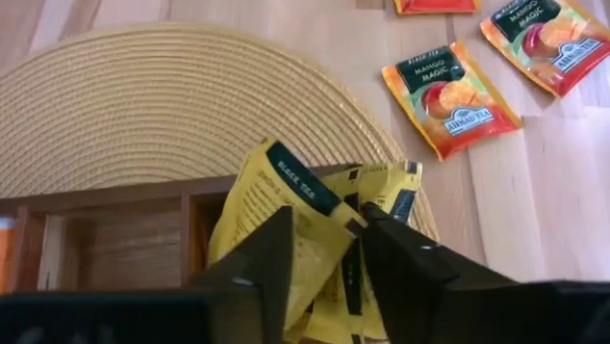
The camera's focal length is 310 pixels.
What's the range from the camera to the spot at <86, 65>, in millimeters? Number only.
224
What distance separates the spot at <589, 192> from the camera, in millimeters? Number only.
196
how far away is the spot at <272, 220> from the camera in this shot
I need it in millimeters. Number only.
93
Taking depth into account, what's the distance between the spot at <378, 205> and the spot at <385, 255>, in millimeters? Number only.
31
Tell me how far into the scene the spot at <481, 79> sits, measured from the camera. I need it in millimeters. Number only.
214
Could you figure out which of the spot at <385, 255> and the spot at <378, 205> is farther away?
spot at <378, 205>
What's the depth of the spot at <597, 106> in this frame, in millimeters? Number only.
211
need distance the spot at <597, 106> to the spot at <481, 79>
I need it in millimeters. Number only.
79
